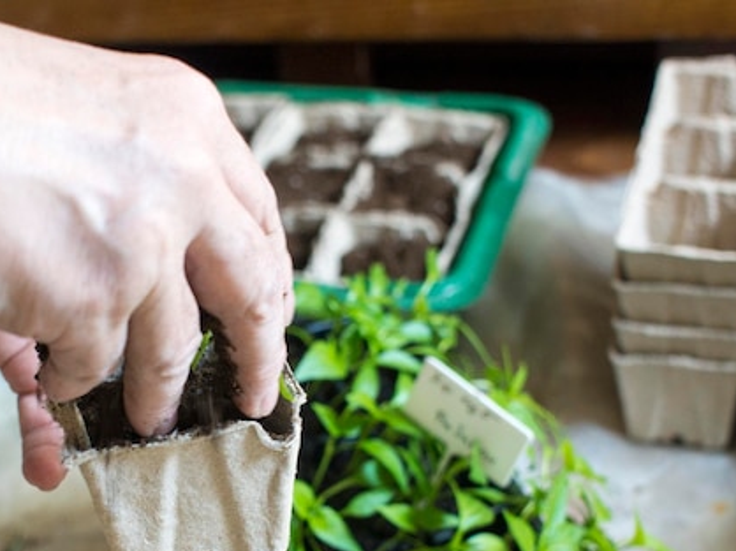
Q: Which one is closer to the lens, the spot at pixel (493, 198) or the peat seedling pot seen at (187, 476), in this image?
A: The peat seedling pot seen at (187, 476).
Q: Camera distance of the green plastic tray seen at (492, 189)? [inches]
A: Around 28.8 inches.
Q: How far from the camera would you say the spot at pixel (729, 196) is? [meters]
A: Around 0.670 meters.
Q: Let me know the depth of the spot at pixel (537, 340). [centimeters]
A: Around 74.2 centimeters.
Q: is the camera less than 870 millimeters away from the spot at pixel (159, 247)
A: Yes.
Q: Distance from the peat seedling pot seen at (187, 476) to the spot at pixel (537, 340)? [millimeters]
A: Around 349 millimeters.
